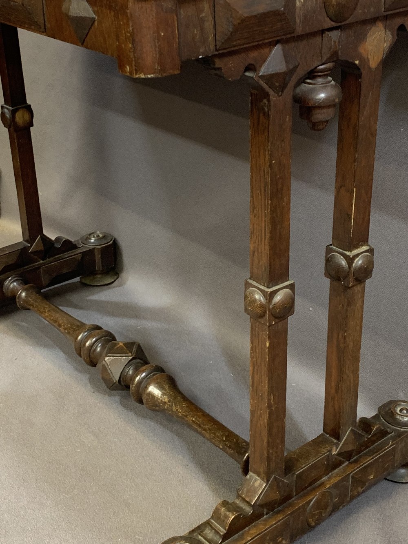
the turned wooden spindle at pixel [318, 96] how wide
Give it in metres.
0.05 metres.
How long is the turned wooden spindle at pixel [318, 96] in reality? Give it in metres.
0.08 metres.
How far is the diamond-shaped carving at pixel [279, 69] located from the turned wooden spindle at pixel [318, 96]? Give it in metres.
0.07 metres.
